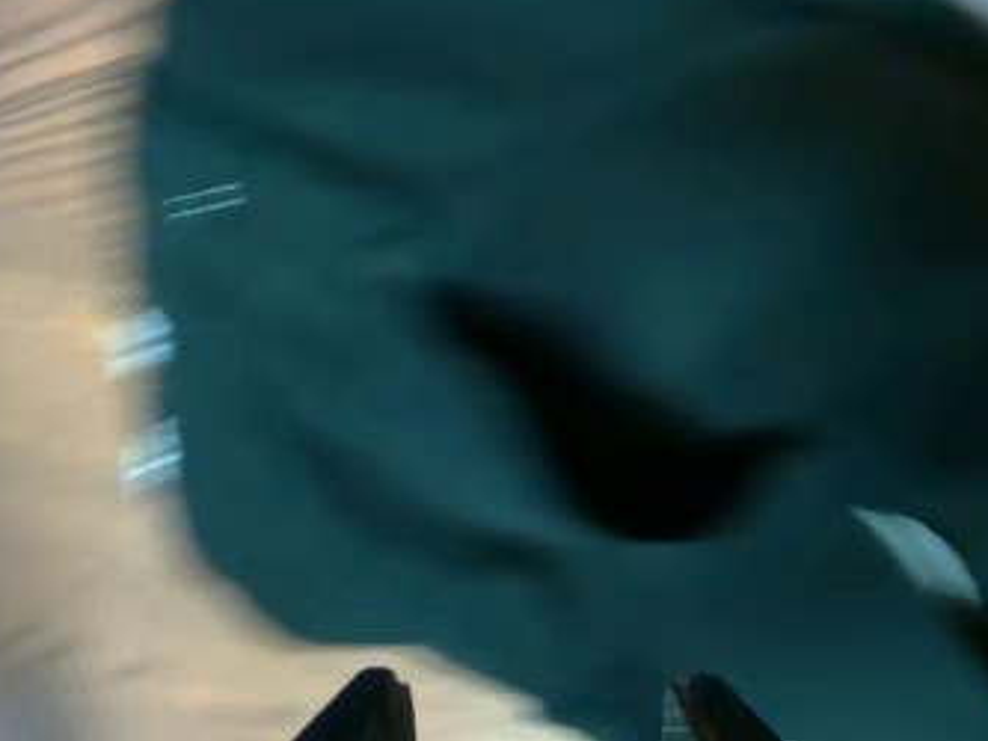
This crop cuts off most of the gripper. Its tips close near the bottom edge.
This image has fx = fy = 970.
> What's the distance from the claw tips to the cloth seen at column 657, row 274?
153 mm.
